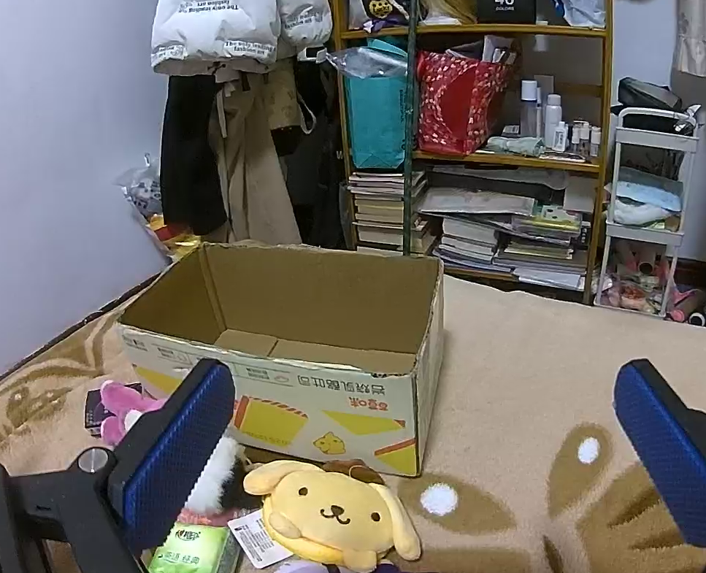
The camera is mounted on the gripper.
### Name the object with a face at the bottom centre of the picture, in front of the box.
a plush dog toy

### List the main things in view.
There is an open cardboard box, some plush toys, a green packet, a patterned blanket, hanging clothes, a shelf of books and bags, and a small white cart.

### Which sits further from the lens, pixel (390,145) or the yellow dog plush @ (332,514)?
pixel (390,145)

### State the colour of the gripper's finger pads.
blue

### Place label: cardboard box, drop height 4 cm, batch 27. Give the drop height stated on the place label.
The drop height is 4 cm.

